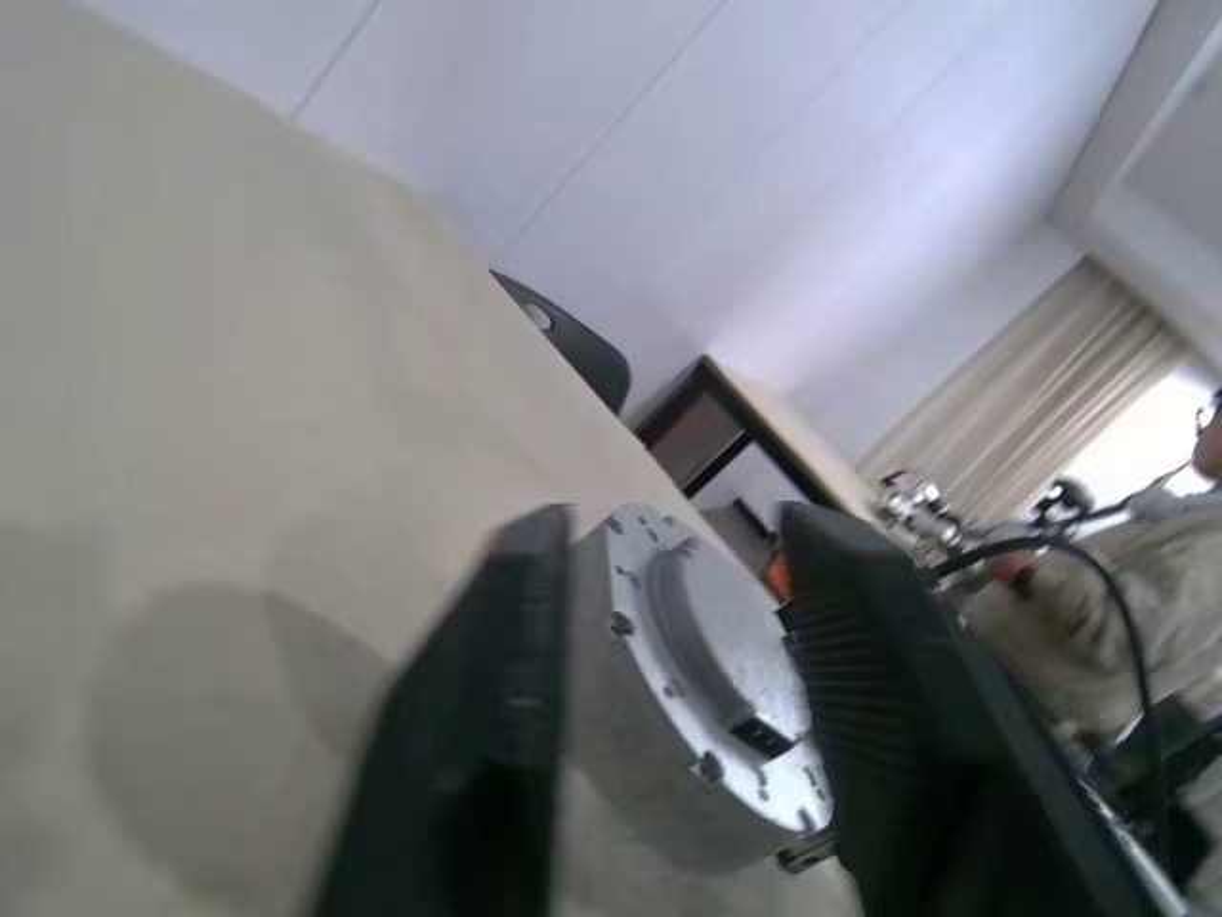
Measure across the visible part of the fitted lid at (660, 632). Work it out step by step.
Actual size ≈ 9.4 cm
Edge pixels: (622, 506), (732, 866)
Size in the image = √((732 - 622)² + (866 - 506)²) = 376 px
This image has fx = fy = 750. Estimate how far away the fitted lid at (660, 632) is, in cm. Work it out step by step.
Depth = focal length × actual size / size in the image = 750 × 9.4 / 376 = 18.8 cm
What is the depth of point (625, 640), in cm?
17.3
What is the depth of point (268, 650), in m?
0.225
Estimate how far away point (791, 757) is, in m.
0.190
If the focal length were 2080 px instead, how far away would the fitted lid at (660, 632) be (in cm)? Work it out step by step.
Depth = focal length × actual size / size in the image = 2080 × 9.4 / 376 = 52.0 cm
